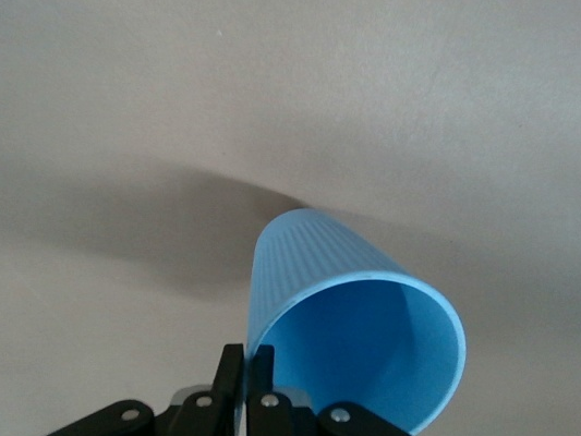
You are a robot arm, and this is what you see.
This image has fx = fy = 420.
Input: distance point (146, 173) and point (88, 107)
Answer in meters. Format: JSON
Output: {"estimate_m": 0.05}
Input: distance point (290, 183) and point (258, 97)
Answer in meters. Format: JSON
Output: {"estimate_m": 0.05}
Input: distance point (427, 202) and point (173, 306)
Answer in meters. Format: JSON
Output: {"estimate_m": 0.17}
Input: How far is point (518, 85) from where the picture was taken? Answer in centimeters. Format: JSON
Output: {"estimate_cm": 25}
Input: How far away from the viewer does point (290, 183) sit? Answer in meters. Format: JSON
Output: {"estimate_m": 0.25}
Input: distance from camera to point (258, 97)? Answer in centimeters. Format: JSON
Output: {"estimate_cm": 23}
